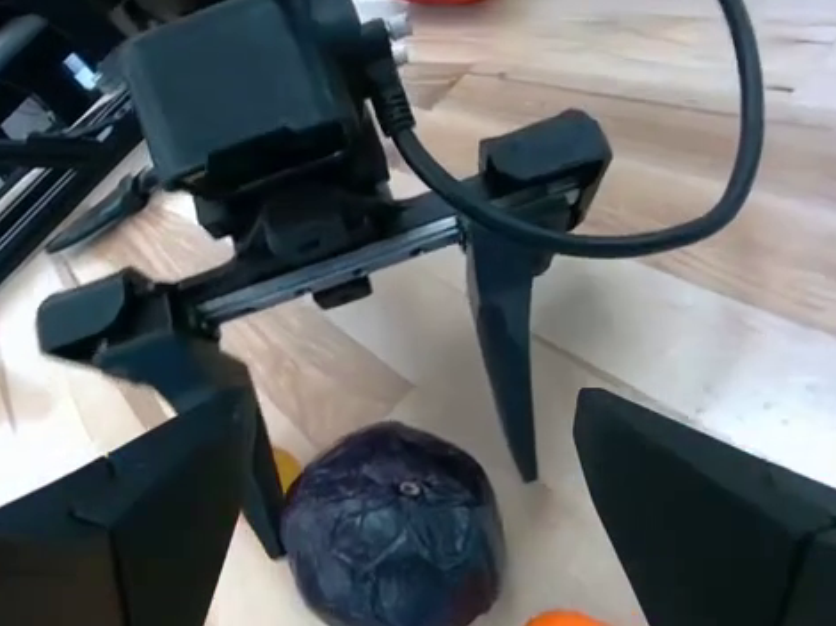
Could you tell me how far to the left or right the wrinkled dark purple ball at (390, 514) is from the fingers?

0.4 centimeters left

Along the tool's pointing axis, how far past the tip is the wrinkled dark purple ball at (390, 514)?

2.6 centimeters

